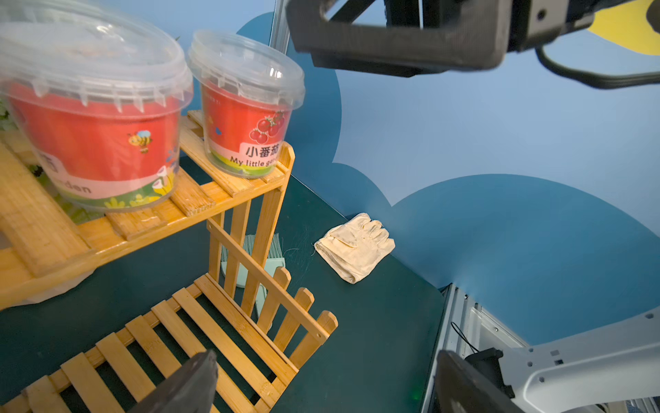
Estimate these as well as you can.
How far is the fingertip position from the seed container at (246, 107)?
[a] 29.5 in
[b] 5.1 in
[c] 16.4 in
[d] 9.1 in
[b]
